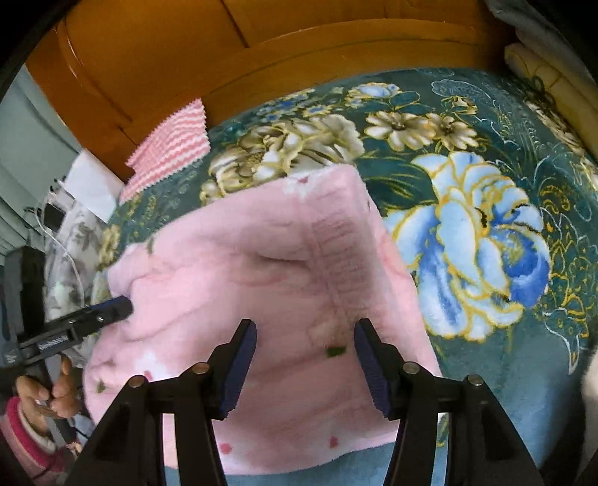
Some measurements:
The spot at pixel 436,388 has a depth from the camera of 6.1 centimetres.
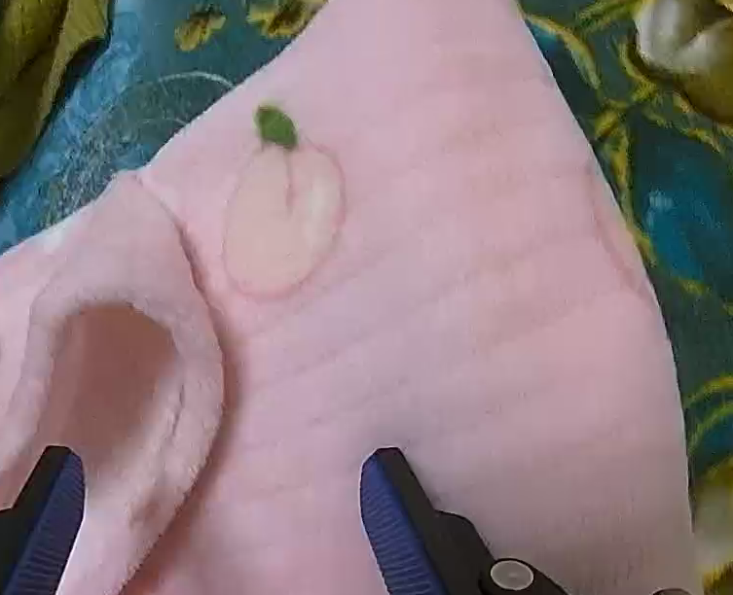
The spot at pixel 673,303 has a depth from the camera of 14.9 centimetres.
